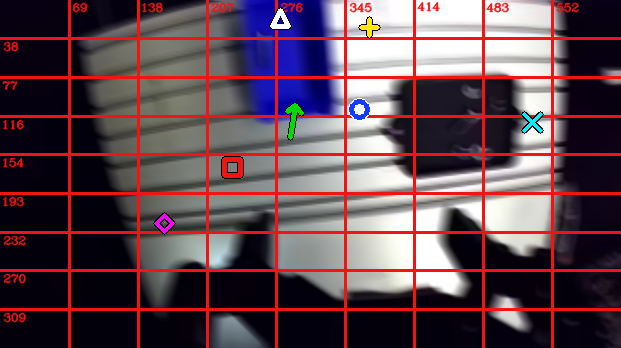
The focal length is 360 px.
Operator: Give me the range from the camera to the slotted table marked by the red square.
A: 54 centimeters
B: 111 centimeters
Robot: A
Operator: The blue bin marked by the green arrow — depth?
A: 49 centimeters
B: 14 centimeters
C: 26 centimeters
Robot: A
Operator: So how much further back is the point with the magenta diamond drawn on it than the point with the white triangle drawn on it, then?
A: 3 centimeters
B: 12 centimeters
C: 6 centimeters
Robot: B
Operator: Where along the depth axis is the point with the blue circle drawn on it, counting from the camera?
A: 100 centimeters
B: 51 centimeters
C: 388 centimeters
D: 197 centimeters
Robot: B
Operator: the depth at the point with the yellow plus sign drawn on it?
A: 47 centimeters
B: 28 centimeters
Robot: A
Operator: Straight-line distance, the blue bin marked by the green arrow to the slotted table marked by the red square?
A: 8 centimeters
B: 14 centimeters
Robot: B
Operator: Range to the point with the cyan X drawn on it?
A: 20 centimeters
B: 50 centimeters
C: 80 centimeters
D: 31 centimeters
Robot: B
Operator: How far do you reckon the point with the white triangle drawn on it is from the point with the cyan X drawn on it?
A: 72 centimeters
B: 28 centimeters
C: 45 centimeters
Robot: C
